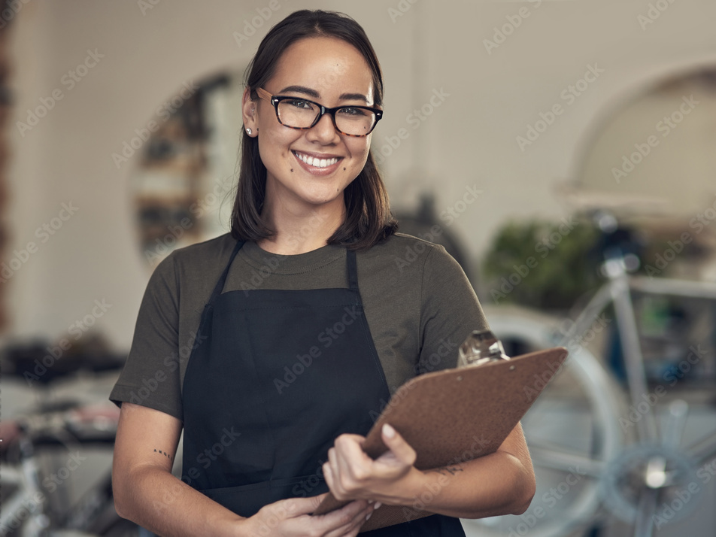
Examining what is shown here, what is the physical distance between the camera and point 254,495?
1.12 metres

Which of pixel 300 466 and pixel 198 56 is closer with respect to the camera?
pixel 300 466

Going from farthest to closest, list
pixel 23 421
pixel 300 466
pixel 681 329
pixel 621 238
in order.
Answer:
pixel 681 329, pixel 621 238, pixel 23 421, pixel 300 466

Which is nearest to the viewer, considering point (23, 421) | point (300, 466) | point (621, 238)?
point (300, 466)

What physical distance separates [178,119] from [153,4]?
0.65 m

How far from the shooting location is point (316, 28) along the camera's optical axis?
1.15 m

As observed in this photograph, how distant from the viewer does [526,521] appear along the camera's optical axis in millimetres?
2995

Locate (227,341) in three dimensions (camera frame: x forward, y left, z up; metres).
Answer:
(1.18, 0.21, -0.12)

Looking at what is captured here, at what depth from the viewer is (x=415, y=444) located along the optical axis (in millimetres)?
917

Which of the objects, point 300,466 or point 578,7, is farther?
point 578,7

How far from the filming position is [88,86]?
13.1 feet

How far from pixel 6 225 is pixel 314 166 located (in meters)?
3.15

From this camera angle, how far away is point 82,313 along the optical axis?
4022 millimetres

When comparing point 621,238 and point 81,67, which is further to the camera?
point 81,67

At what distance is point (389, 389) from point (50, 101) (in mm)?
3499

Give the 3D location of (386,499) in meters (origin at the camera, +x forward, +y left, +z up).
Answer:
(0.91, -0.04, -0.29)

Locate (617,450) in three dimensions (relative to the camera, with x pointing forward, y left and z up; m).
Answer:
(2.71, -0.96, -0.68)

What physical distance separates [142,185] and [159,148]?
220 mm

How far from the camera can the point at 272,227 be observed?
4.17 feet

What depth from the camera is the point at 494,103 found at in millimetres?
3844

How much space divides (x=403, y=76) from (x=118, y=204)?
1701 millimetres

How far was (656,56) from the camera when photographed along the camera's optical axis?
3711 mm

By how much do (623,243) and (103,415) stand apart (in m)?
1.94
